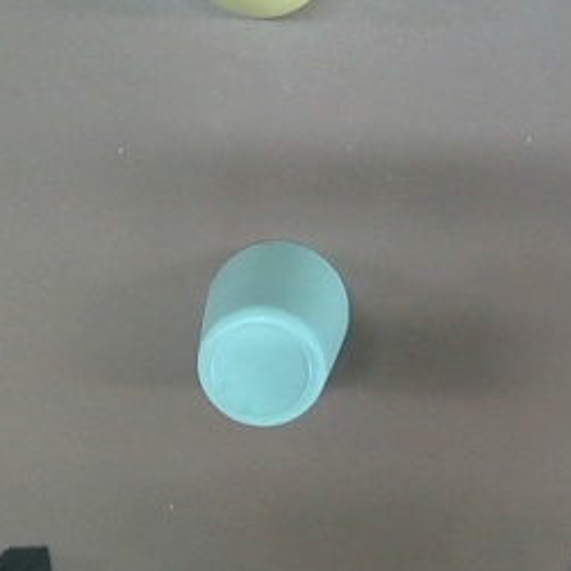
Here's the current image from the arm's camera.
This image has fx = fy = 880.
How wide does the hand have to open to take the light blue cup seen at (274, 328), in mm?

Approx. 63 millimetres

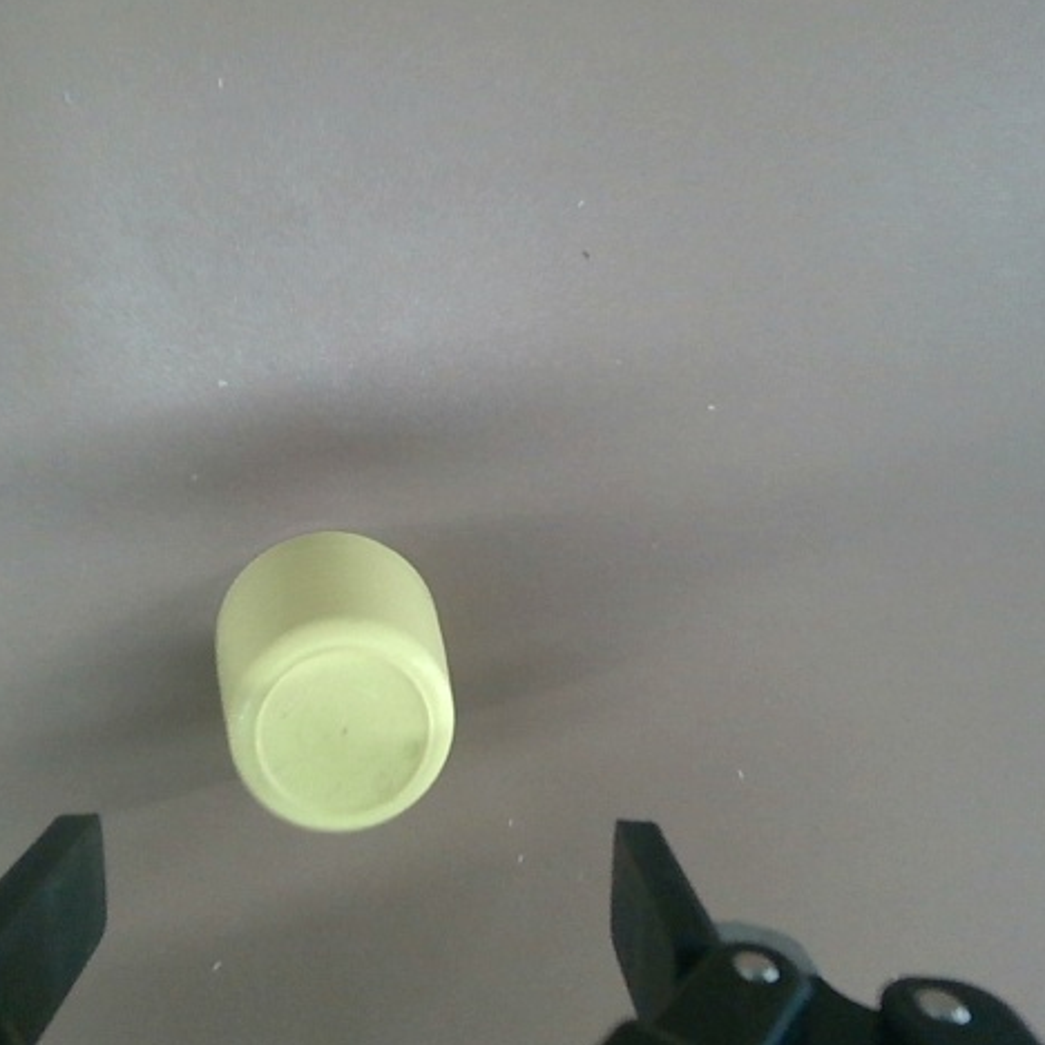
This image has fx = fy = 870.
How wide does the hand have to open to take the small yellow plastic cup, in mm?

Approx. 56 millimetres

